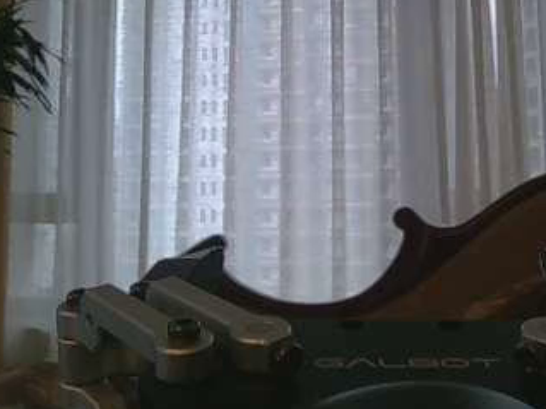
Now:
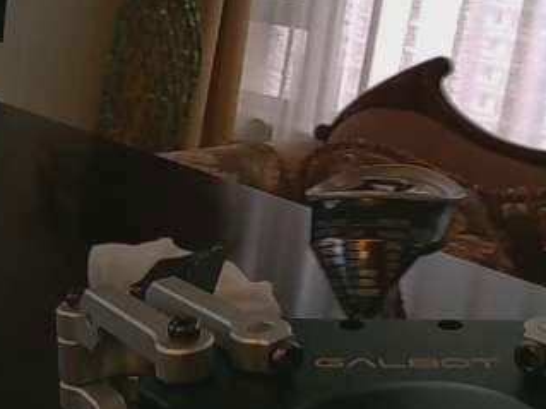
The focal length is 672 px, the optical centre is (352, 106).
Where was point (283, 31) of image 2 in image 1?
[49, 229]
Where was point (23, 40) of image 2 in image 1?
out of view
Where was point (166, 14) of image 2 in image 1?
out of view
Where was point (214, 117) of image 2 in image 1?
out of view
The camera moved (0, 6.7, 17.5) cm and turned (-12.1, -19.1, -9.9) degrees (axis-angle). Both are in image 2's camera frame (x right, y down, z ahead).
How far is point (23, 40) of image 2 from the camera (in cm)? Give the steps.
In image 1: out of view, so can't triangulate
Depth by eye ≈ 257.6 cm
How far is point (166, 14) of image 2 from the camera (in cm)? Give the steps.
In image 1: out of view, so can't triangulate
Depth by eye ≈ 215.7 cm
